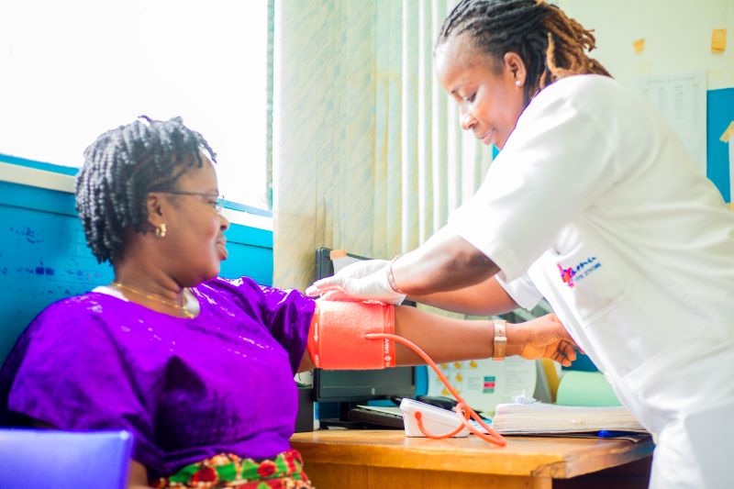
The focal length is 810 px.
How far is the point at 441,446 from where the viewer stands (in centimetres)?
136

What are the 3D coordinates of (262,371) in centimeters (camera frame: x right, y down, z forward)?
(-16, 20, 128)

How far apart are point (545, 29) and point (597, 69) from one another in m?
0.13

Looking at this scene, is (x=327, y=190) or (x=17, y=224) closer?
(x=17, y=224)

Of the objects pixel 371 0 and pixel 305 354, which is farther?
pixel 371 0

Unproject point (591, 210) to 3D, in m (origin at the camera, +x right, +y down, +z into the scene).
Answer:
(0.37, -0.06, 1.34)

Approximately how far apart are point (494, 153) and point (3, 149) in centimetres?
186

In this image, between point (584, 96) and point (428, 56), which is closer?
point (584, 96)

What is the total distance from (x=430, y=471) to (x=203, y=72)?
53.2 inches

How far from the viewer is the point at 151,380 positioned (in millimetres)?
1102

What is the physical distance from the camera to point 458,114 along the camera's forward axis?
258cm

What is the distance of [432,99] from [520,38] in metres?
1.04

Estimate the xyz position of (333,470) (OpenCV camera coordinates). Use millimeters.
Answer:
(-60, 407, 1462)

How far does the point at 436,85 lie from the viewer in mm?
2566

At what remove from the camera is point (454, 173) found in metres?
2.55

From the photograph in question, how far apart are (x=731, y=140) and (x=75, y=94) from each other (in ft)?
7.32

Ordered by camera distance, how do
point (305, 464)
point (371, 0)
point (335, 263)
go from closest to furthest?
point (305, 464) < point (335, 263) < point (371, 0)

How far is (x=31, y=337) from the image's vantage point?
1.17 metres

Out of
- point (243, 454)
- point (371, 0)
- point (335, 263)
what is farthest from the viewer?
point (371, 0)

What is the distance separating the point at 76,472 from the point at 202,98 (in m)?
1.52

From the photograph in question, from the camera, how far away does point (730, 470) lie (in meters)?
1.23

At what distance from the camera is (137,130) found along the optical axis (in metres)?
1.32

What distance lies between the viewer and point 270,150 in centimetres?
225
